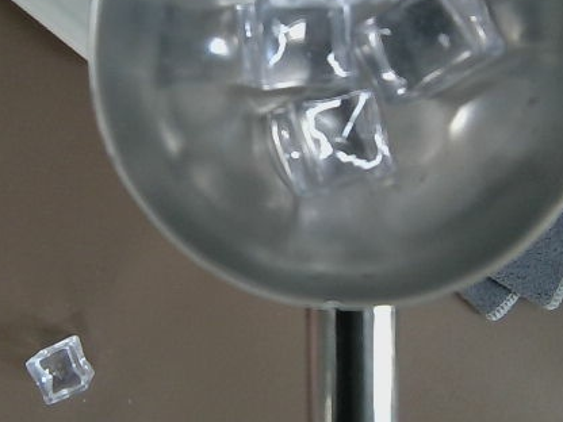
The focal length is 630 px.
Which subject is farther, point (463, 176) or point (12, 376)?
point (12, 376)

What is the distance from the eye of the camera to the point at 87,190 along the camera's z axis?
0.31 meters

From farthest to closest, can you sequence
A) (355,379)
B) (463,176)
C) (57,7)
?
(57,7)
(463,176)
(355,379)

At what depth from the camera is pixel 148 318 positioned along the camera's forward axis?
0.32m

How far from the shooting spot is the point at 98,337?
324 millimetres

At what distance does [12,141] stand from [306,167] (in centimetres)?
23.5

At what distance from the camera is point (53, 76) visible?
30.0 centimetres

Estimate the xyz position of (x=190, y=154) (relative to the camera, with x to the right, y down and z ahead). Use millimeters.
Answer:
(-17, -11, 118)

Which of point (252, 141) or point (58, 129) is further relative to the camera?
point (58, 129)

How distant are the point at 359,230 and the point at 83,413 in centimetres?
26.8

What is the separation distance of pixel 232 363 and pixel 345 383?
0.781 ft

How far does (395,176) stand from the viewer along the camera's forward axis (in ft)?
0.38

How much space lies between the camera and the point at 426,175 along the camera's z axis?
0.12 metres

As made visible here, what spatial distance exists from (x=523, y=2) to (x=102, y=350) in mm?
268

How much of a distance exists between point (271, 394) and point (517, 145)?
24.0cm

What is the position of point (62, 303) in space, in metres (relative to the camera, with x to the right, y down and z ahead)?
(-0.111, 0.047, 0.320)

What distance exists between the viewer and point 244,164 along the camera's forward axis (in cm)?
11.7

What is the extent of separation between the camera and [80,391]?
0.33m

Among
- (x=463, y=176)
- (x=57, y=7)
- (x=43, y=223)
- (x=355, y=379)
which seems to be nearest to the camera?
(x=355, y=379)

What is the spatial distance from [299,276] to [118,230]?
0.726ft

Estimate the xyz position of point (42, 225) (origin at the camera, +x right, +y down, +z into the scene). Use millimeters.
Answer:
(-118, 7, 313)

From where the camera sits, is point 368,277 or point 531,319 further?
point 531,319

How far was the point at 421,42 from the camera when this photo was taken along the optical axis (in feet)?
0.39
